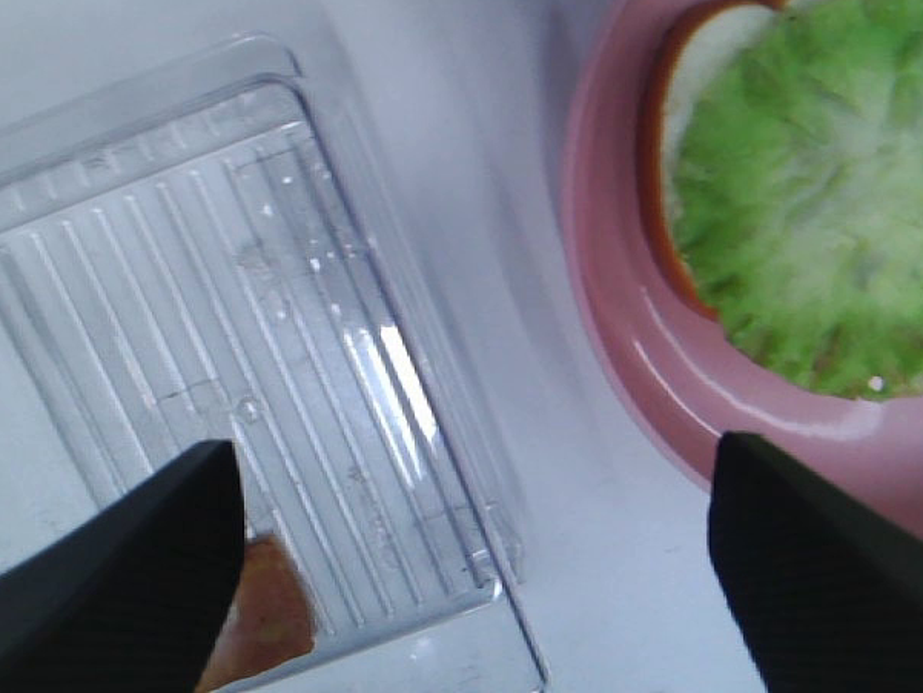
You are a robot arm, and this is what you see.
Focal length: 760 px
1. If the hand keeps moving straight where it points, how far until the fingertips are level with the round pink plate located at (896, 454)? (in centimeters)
Estimated 11.1 centimeters.
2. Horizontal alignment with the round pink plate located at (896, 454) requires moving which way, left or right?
Right, no doubt.
